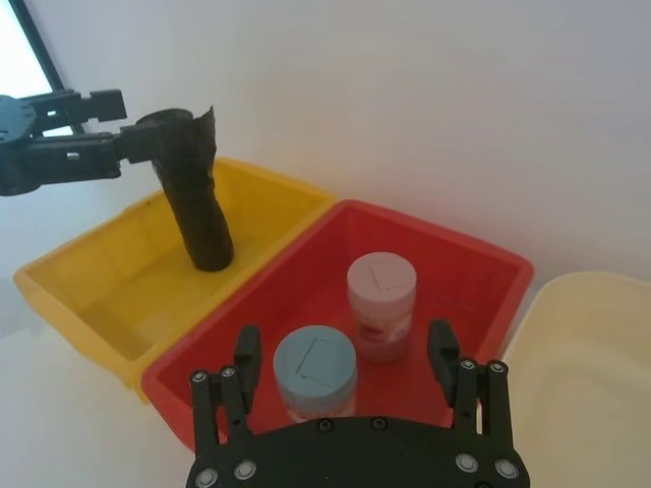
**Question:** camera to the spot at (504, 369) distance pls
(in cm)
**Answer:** Maybe 14.3 cm.

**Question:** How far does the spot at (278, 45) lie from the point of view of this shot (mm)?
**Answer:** Its depth is about 421 mm.

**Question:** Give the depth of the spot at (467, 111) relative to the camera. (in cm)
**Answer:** It's 35.9 cm away.

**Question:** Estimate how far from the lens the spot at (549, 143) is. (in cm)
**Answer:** It's 33.0 cm away.

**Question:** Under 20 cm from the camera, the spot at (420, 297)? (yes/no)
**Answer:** no

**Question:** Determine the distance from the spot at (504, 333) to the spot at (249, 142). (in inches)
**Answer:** 15.7 in or so.

